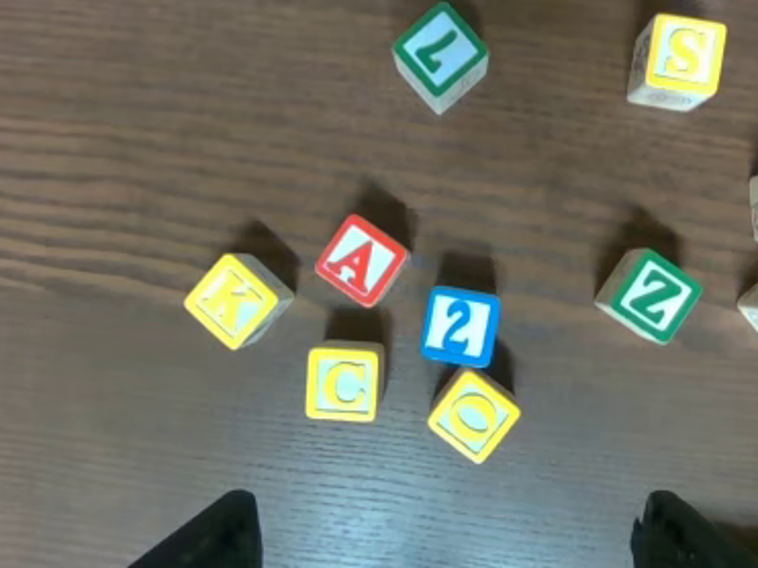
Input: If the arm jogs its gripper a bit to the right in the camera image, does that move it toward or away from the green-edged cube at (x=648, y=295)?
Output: toward
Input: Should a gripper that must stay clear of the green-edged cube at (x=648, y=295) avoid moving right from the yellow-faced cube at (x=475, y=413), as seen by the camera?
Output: yes
